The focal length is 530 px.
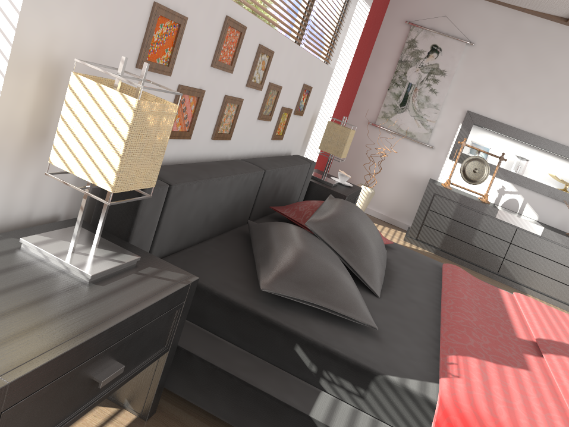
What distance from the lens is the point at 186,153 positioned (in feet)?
6.92

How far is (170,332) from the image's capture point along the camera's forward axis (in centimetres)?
140

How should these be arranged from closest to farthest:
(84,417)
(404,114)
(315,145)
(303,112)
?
(84,417) → (303,112) → (315,145) → (404,114)

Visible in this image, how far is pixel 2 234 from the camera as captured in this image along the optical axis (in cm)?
125

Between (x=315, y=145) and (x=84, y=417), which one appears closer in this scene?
(x=84, y=417)

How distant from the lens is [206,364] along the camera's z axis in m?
1.51

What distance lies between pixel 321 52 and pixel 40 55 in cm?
343

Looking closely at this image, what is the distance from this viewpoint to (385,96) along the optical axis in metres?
5.46

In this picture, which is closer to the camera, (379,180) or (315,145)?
(315,145)

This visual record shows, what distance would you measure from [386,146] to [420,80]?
2.43 ft

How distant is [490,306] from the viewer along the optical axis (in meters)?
2.56

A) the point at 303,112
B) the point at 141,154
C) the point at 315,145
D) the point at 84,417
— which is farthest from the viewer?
the point at 315,145

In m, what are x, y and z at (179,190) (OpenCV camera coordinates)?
(-0.34, -0.08, 1.72)

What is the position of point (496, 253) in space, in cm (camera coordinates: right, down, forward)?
(194, 36, 481)

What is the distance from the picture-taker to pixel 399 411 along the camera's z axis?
1.52 meters

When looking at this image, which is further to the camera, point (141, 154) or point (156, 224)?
point (156, 224)

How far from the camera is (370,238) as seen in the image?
2374 millimetres

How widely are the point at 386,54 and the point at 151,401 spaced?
4.71m

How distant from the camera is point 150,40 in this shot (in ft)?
5.10

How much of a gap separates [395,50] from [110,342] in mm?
4936

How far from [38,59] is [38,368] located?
2.33 ft

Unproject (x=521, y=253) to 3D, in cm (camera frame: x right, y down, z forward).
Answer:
(213, 36, 475)

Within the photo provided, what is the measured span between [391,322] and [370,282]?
0.27 metres
